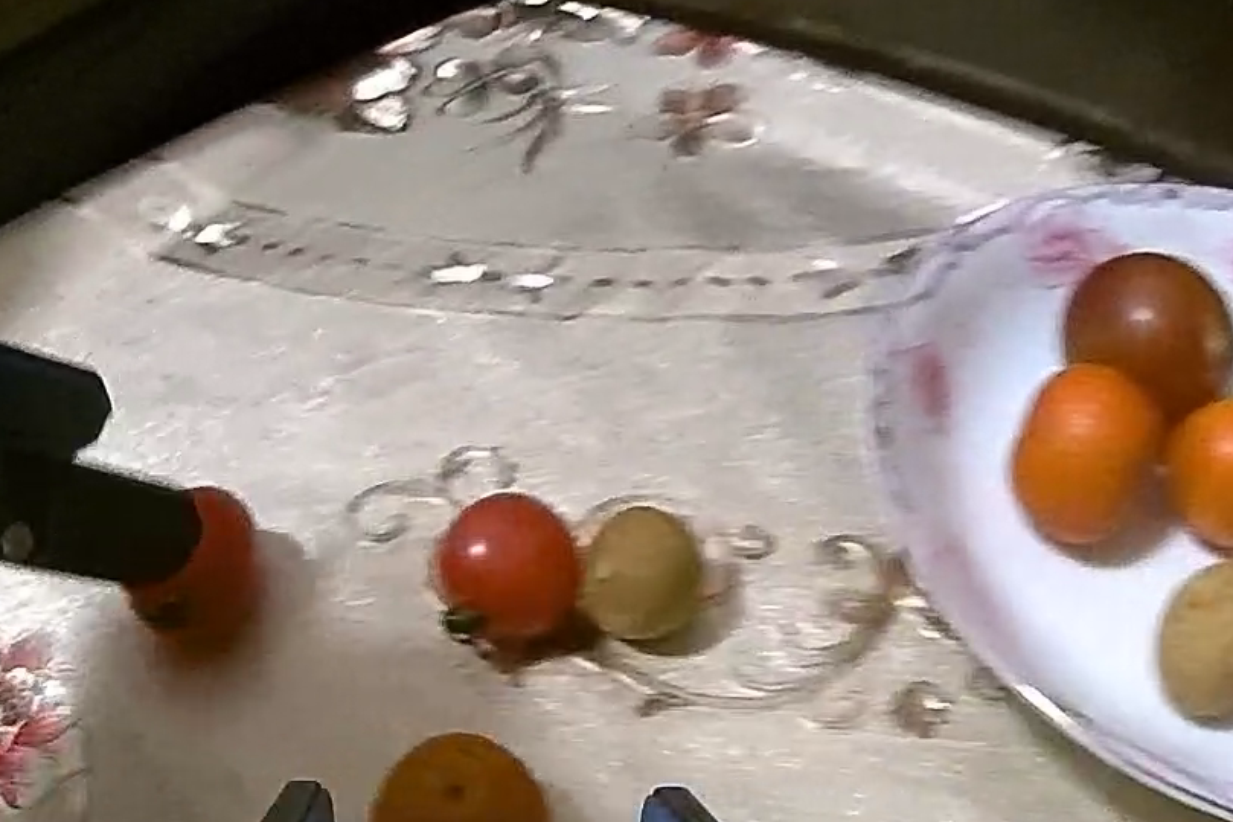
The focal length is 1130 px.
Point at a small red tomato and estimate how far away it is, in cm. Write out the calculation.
Pixel: (506, 558)
Edges: (507, 493), (507, 644)
Size in pixels = 644 − 493 = 151 px
True size ≈ 2.9 cm
Depth = focal length × true size ÷ size in pixels = 1130 × 2.9 ÷ 151 = 21.7 cm
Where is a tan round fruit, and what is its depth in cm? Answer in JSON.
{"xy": [1227, 635], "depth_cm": 16.7}
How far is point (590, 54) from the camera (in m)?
0.373
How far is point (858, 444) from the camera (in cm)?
24.8
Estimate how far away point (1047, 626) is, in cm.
19.9
